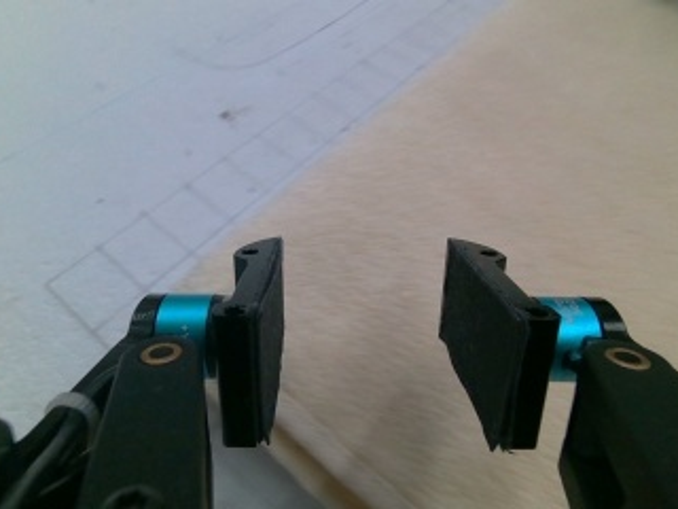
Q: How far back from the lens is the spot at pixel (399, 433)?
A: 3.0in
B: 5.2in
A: B
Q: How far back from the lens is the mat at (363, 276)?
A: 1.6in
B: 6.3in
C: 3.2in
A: B
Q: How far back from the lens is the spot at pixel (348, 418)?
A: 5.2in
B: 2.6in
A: A
